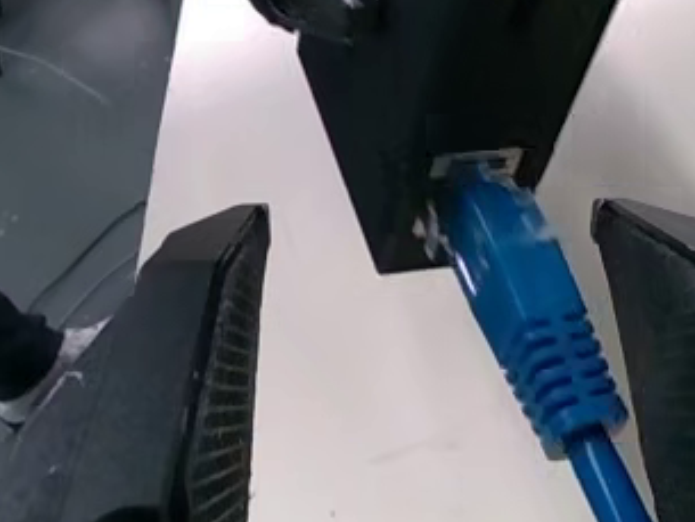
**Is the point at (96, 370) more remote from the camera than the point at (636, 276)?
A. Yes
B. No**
B. No

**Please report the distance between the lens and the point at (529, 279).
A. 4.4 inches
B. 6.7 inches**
A. 4.4 inches

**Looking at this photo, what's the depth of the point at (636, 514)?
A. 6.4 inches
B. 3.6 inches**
B. 3.6 inches

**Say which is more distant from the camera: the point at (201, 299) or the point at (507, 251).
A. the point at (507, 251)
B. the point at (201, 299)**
A. the point at (507, 251)

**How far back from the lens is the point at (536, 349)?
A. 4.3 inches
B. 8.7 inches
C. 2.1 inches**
A. 4.3 inches

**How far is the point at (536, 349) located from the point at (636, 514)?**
0.9 inches

